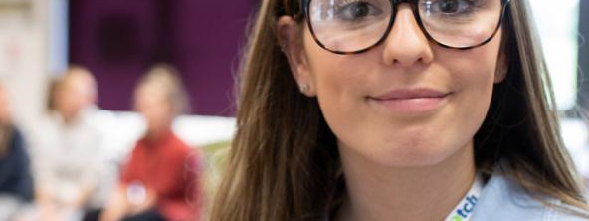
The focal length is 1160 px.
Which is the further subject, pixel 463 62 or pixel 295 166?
pixel 295 166

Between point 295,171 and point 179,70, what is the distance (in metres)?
7.47

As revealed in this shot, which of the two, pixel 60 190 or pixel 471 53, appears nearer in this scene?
pixel 471 53

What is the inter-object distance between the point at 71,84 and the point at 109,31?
3.20m

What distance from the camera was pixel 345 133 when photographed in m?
1.09

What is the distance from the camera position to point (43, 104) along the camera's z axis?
8702 millimetres

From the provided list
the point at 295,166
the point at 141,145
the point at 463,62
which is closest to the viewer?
the point at 463,62

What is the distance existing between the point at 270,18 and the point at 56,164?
471 centimetres

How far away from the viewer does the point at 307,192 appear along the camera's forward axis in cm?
127

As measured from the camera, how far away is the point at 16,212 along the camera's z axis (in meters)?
5.62

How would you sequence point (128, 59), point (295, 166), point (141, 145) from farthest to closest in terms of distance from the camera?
point (128, 59) > point (141, 145) > point (295, 166)

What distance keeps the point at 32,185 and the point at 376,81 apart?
4.88 meters

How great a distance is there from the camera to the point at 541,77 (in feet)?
3.84

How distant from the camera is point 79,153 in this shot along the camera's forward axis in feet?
18.8

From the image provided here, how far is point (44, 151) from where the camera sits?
5763 mm

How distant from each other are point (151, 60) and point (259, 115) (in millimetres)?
7577

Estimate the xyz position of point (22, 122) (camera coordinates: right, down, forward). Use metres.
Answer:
(-2.10, 0.09, 8.81)

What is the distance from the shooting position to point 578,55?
289 inches

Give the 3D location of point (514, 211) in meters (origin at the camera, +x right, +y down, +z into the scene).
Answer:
(0.21, 0.10, 1.13)

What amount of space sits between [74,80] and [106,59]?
320 centimetres

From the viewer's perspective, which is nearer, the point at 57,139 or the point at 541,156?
the point at 541,156

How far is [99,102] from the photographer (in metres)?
8.95

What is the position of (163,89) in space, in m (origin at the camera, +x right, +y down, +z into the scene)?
(-0.60, -0.10, 5.29)
